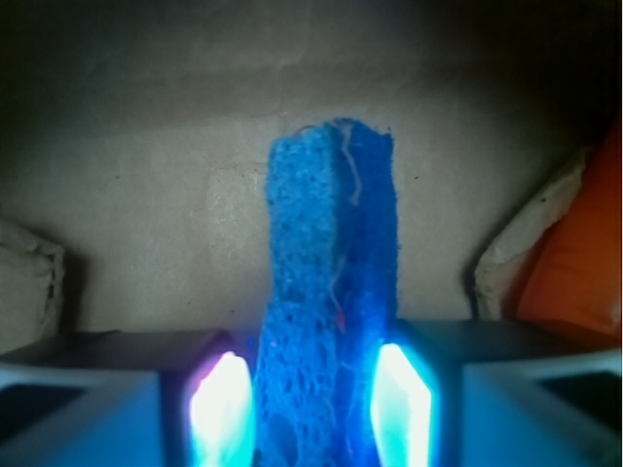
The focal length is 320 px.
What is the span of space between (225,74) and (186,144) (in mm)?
19

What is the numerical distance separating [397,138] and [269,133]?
3.2 centimetres

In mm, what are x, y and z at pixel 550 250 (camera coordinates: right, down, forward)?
(56, 3, 67)

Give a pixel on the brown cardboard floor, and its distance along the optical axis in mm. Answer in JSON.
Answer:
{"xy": [146, 194], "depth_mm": 79}

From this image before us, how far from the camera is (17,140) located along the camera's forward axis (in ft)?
0.25

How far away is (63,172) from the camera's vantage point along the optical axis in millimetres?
78

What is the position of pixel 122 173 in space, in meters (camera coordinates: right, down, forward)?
(-0.044, -0.016, 0.079)

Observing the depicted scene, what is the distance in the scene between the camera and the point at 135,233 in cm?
7.8

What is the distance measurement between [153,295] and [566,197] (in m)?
0.10

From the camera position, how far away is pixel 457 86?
7.7 centimetres

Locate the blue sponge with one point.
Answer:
[331, 293]

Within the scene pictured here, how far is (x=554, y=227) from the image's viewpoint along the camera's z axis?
6.8cm

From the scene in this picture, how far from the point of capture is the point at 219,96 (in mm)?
77

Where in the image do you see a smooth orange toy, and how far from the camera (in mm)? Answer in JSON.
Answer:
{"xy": [579, 252], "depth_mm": 61}

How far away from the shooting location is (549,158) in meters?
0.08

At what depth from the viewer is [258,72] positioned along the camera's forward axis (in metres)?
0.07
